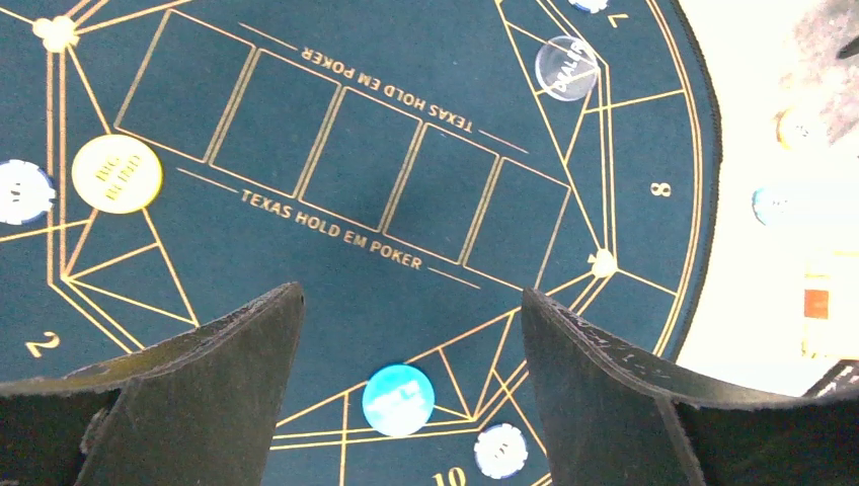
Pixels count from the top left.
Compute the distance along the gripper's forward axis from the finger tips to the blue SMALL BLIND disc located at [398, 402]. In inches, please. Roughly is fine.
roughly 1 inch
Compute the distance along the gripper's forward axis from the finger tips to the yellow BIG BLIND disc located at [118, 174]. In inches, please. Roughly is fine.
roughly 5 inches
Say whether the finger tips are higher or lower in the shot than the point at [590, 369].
higher
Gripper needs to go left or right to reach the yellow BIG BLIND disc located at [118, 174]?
left
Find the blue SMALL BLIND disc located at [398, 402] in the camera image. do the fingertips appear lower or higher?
higher
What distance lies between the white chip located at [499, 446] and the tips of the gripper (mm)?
roughly 225 millimetres
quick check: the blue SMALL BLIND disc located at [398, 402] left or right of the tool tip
left
